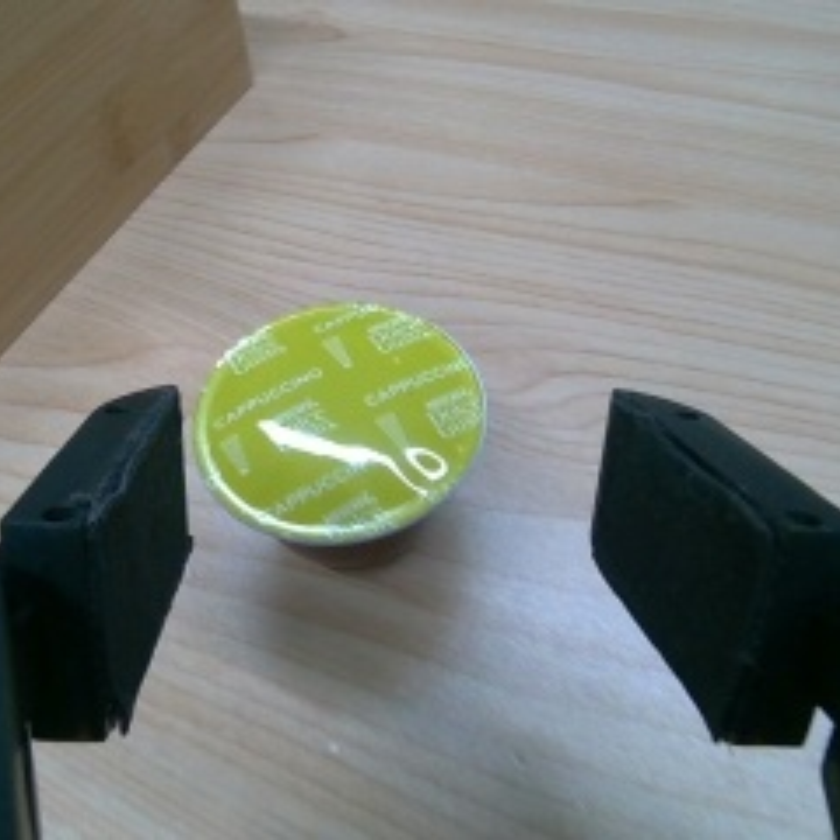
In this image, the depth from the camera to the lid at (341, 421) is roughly 14 centimetres.
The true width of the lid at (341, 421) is 5 centimetres.
